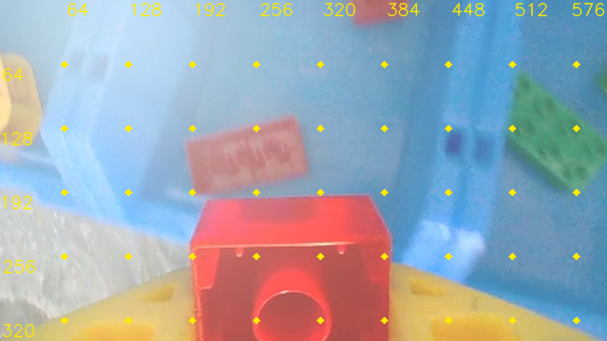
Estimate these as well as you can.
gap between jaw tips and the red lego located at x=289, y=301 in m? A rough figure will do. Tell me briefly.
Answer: Estimated at 0.02 meters.
